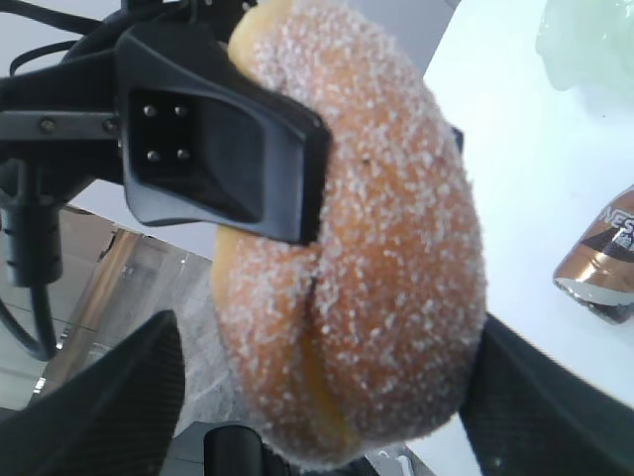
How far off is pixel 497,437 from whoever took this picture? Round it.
9 centimetres
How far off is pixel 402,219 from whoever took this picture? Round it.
9 centimetres
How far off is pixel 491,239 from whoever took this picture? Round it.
52 centimetres
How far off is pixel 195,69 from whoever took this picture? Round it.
11 centimetres
